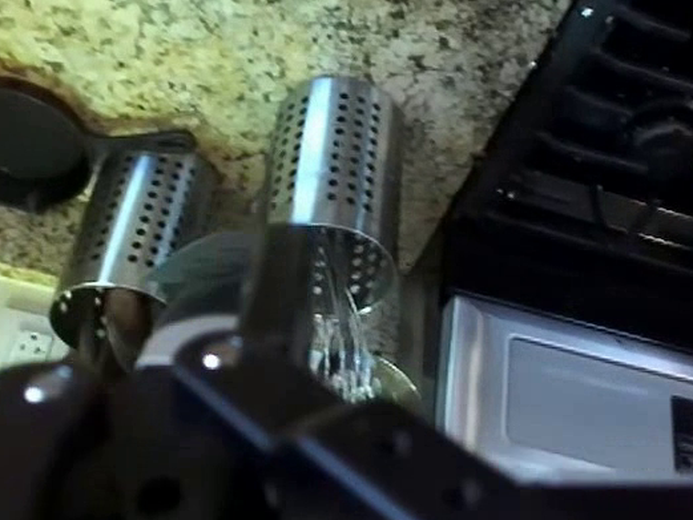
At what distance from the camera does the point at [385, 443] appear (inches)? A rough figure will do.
That's 4 inches.
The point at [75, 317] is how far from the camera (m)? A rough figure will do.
0.86 meters.
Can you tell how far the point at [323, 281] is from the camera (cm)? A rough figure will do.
It's about 80 centimeters away.
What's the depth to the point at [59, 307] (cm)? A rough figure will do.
I'd estimate 86 centimeters.
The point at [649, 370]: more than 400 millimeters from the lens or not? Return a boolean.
true
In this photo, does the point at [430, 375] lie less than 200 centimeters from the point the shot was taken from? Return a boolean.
true
